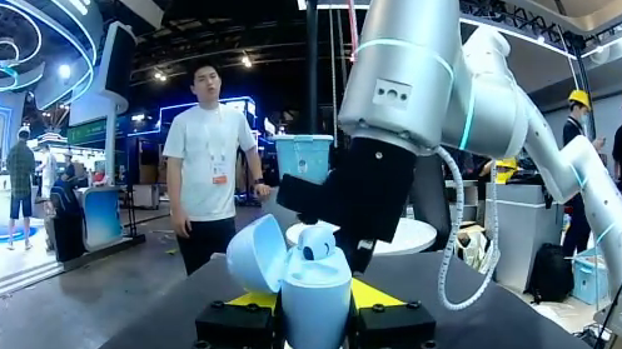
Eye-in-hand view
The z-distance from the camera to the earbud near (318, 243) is 96 mm.
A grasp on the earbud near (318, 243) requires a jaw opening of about 14 mm.
